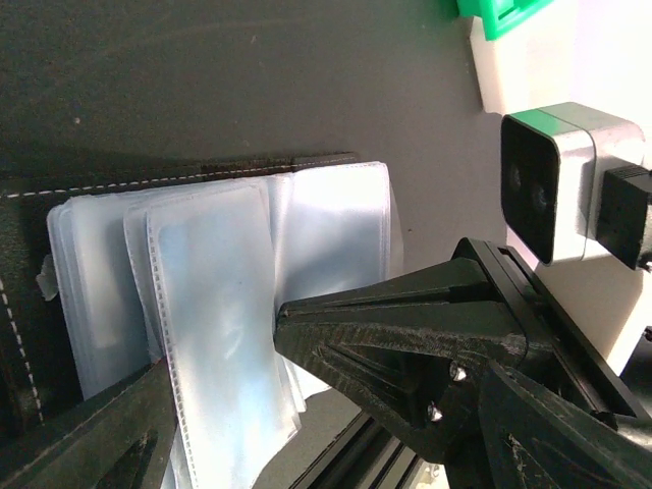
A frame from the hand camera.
In this picture, how far from the camera is the spot at column 312, row 302?
A: 14 cm
B: 52 cm
C: 27 cm
A
I want to know how far the spot at column 219, row 419 is from the spot at column 419, row 127.
A: 86 cm
B: 44 cm
C: 23 cm
D: 12 cm
C
Distance to the spot at column 219, row 419 exceeds distance to the spot at column 68, row 294 by how much? Roughly is fine.
3 cm
From where this photo was taken, how far away is the spot at column 414, row 308?
A: 40 cm
B: 13 cm
C: 23 cm
B
In this image, which is closer: the spot at column 123, row 320 or the spot at column 419, row 127?
A: the spot at column 419, row 127
B: the spot at column 123, row 320
B
